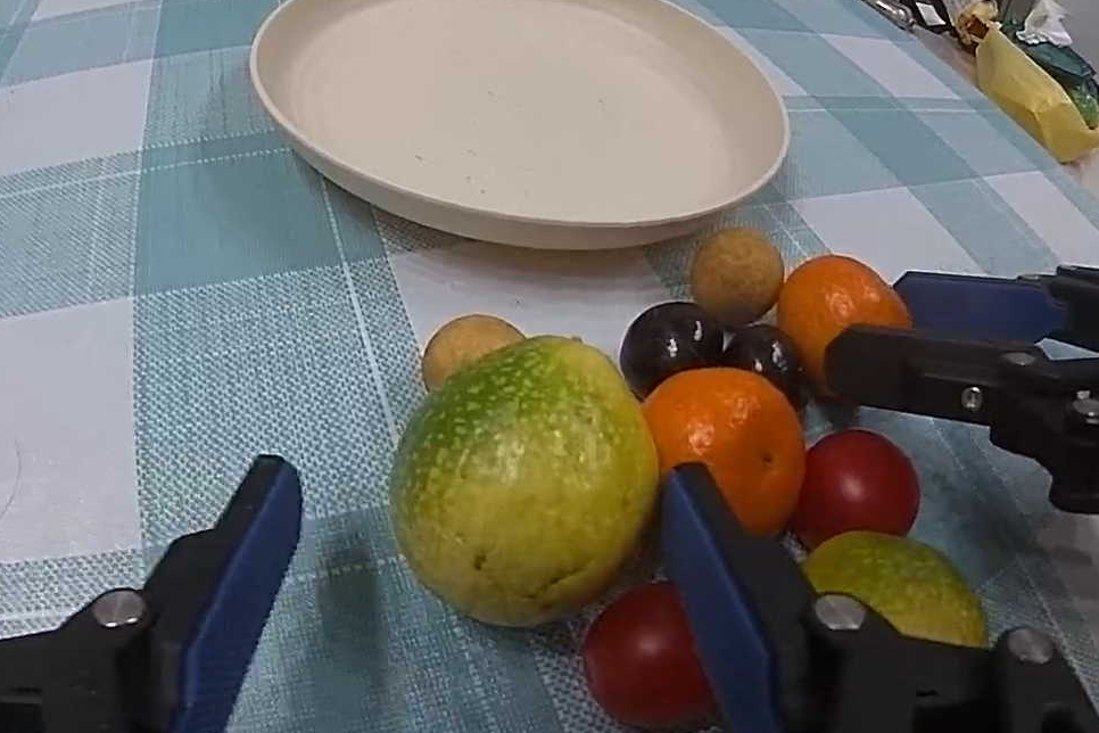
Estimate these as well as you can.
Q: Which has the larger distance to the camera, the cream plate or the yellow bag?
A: the yellow bag
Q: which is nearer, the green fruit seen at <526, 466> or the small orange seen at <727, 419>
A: the green fruit
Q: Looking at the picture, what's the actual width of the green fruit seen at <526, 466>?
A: 4.6 cm
